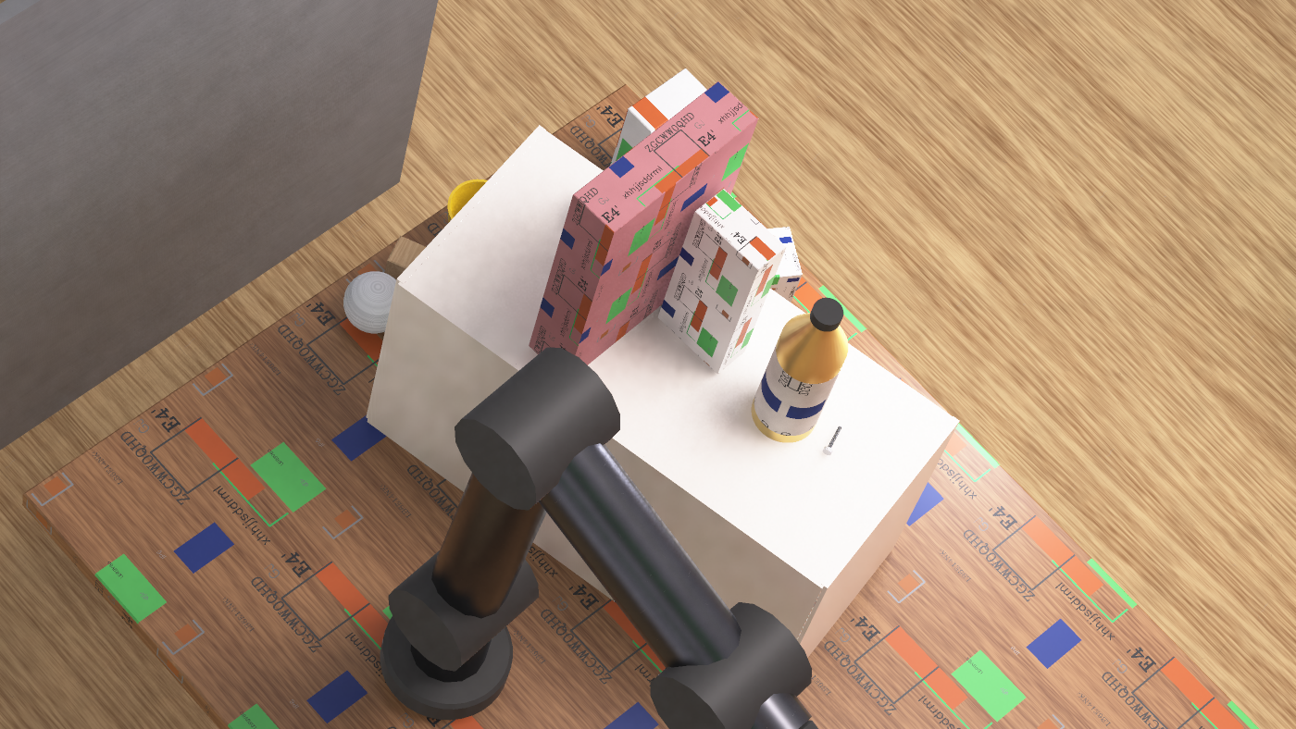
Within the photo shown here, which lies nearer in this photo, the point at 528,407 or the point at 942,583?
the point at 528,407

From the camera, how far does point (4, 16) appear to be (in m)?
3.630

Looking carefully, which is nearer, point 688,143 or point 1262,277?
point 688,143

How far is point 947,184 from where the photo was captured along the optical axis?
487.8 cm

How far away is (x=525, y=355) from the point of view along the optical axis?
3.584 metres

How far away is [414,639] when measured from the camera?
11.821ft

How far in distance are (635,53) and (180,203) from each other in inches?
33.47

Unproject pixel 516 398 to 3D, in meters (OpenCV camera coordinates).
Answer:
(-0.117, 0.030, 3.214)

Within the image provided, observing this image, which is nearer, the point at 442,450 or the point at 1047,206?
the point at 442,450

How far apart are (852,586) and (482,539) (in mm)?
506

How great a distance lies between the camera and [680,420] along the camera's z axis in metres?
3.578

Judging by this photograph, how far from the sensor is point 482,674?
3692mm

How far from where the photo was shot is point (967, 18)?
5019 millimetres

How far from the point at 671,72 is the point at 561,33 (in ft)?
0.517

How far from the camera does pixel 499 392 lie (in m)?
3.231

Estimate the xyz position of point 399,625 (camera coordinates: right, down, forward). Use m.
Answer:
(-0.247, 0.260, 3.608)

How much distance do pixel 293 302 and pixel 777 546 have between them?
49.55 inches
